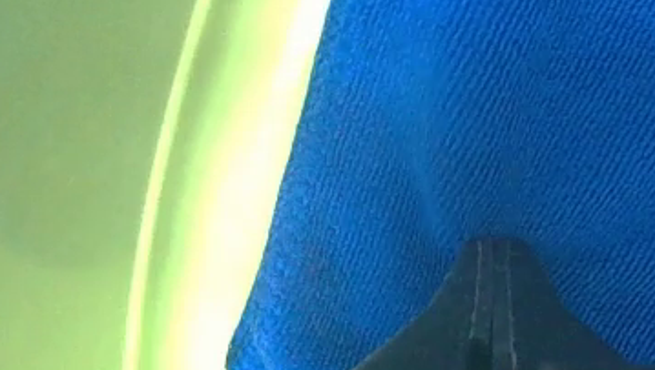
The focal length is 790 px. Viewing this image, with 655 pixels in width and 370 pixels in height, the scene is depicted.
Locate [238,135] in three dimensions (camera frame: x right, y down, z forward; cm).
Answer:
(-1.5, -0.9, 14.8)

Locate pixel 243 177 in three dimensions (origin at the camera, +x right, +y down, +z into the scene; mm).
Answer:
(-14, -1, 152)

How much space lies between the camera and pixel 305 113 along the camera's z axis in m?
0.135

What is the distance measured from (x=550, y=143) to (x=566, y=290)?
0.027 meters

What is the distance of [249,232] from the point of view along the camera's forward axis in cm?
15.7

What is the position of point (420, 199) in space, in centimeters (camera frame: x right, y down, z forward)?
(1.6, 0.2, 13.5)

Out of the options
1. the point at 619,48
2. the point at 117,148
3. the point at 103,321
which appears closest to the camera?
the point at 619,48

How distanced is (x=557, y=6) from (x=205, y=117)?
6.5 cm

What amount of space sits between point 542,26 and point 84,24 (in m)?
0.062

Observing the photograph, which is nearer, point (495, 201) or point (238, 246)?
point (495, 201)

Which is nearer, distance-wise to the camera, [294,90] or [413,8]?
[413,8]

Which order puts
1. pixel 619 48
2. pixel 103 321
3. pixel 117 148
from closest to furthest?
pixel 619 48
pixel 117 148
pixel 103 321

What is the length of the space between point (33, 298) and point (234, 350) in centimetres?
3.9

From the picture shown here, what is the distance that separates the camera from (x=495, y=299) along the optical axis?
0.354ft

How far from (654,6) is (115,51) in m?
0.077

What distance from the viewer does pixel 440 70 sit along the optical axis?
0.122m

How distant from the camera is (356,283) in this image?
14.4 cm

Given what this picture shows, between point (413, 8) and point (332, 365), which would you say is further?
point (332, 365)

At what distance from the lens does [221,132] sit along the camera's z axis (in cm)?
14.7

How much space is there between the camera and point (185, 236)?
0.522 ft

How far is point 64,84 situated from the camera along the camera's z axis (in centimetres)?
11.4

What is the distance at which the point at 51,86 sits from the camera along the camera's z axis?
0.112 metres

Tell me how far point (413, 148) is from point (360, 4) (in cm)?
2.5
